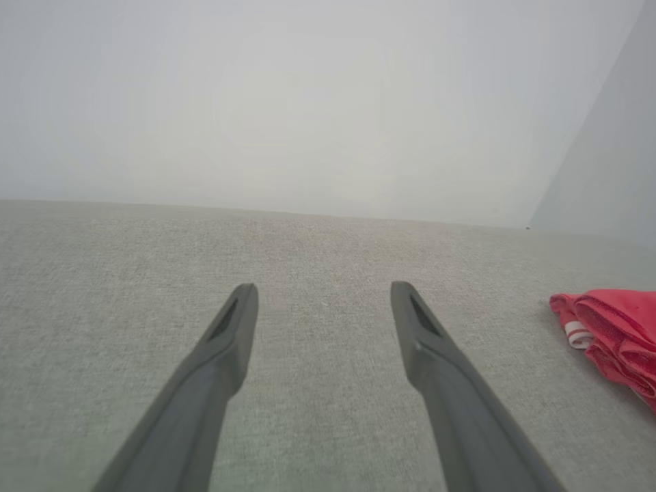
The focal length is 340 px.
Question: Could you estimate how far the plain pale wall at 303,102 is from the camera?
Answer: ~19.0 inches

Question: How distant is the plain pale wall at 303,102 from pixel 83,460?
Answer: ~18.3 inches

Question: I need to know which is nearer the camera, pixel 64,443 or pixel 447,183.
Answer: Pixel 64,443

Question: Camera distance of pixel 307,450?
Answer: ~6.0 inches

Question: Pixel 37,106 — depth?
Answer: ~16.0 inches

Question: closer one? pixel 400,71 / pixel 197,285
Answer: Pixel 197,285

